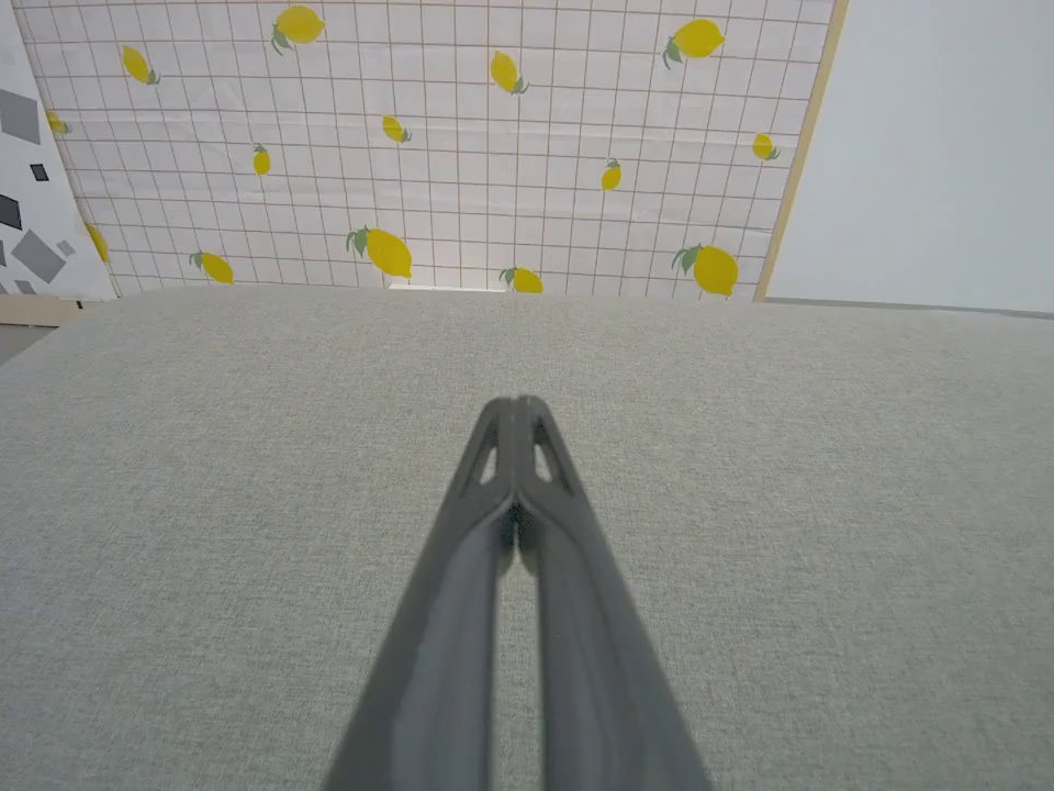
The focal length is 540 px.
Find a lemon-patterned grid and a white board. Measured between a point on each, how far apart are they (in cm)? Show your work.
Lemon-patterned grid: pixel (496, 146), depth ≈ 88.6 cm
White board: pixel (999, 190), depth ≈ 101.5 cm
Gap in the image plane ≈ 98.3 cm
Depth gap = 101.5 − 88.6 = 12.9 cm
Total distance = √(gap in the image plane² + depth gap²) = √(98.3² + 12.9²) = 99.1 cm
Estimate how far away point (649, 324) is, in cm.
42.5
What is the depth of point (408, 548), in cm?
24.5
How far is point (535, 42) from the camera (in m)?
0.801
